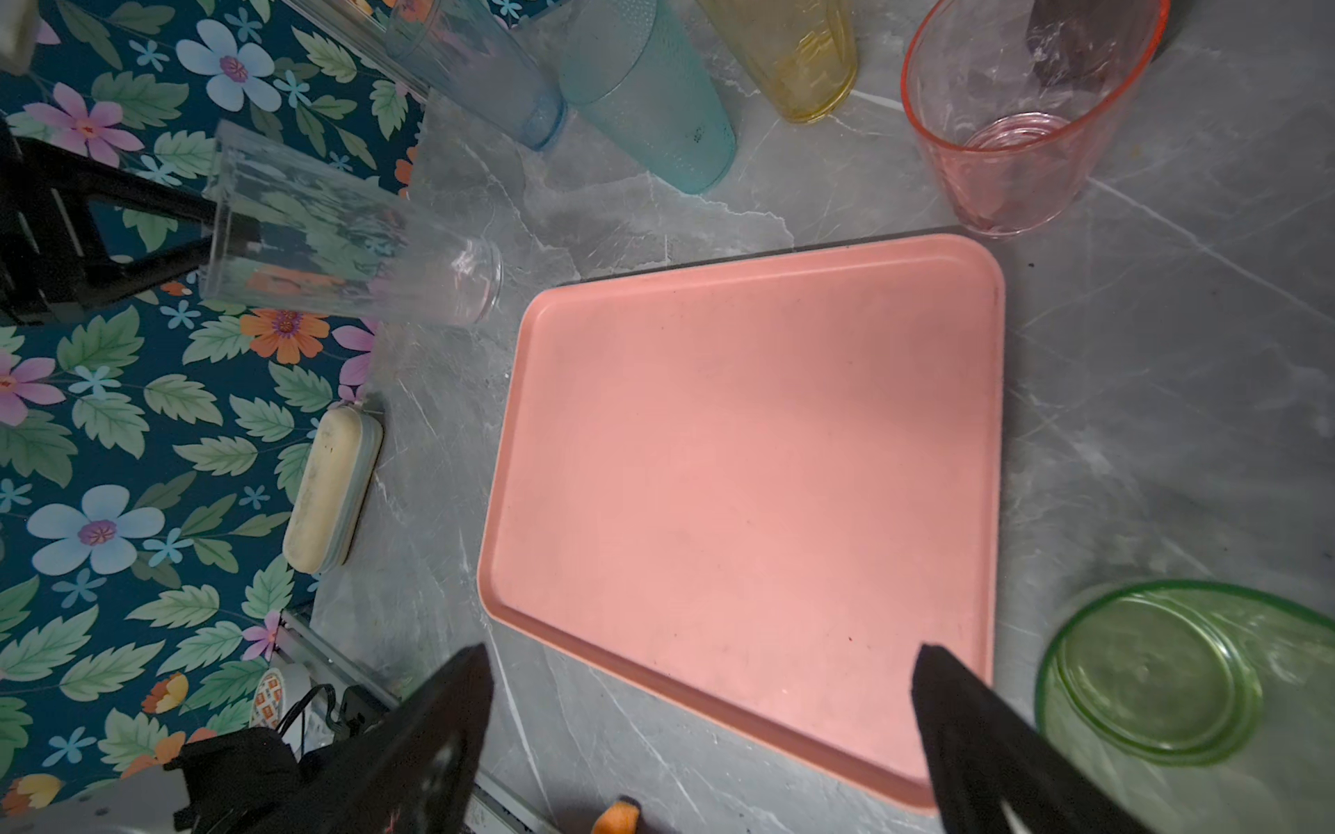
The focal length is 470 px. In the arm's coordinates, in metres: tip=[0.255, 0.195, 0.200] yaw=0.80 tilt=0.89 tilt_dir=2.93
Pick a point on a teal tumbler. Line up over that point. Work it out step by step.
Teal tumbler: at (637, 85)
Going straight down, the gripper lands at: (885, 594)
Gap right in the picture ≈ -0.085 m
Gap up in the picture ≈ 0.257 m
Picture right, in the arm's axes = (cos(yaw), sin(yaw)) = (cos(0.80), sin(0.80)) = (0.697, 0.717)
Picture up, in the arm's axes = (-sin(yaw), cos(yaw)) = (-0.717, 0.697)
Move = gap right · picture right + gap up · picture up = -0.085 · (0.697, 0.717) + 0.257 · (-0.717, 0.697) = (-0.244, 0.118) m
Goal = tip + move = (0.255, 0.195) + (-0.244, 0.118) = (0.011, 0.313) m
Length of the move = √((-0.244)² + 0.118²) = 0.271 m
Already lined up (within 0.02 m)? 0.271 ≥ 0.02, so no
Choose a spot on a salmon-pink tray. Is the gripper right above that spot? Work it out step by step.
Salmon-pink tray: at (739, 536)
Going straight down, the gripper lands at: (885, 594)
Gap right in the picture ≈ -0.084 m
Gap up in the picture ≈ 0.027 m
Picture right, in the arm's axes = (cos(yaw), sin(yaw)) = (cos(0.80), sin(0.80)) = (0.697, 0.717)
Picture up, in the arm's axes = (-sin(yaw), cos(yaw)) = (-0.717, 0.697)
Move = gap right · picture right + gap up · picture up = -0.084 · (0.697, 0.717) + 0.027 · (-0.717, 0.697) = (-0.078, -0.041) m
Goal = tip + move = (0.255, 0.195) + (-0.078, -0.041) = (0.177, 0.154) m
Length of the move = √((-0.078)² + (-0.041)²) = 0.088 m
Lined up (within 0.02 m)? 0.088 ≥ 0.02, so no
